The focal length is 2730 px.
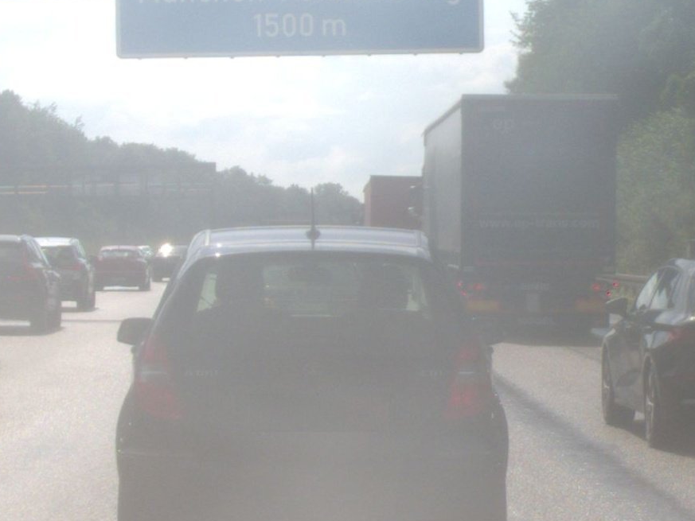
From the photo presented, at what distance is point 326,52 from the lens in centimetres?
5952

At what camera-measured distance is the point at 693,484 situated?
17.4m

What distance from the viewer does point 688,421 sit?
1956 centimetres

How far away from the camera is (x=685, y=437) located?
19776 mm

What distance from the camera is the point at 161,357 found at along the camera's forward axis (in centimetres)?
1178

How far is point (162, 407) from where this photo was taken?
38.4ft

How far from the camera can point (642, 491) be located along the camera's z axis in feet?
54.4

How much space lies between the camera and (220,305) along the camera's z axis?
11.7 metres

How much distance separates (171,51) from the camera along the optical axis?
59500 mm
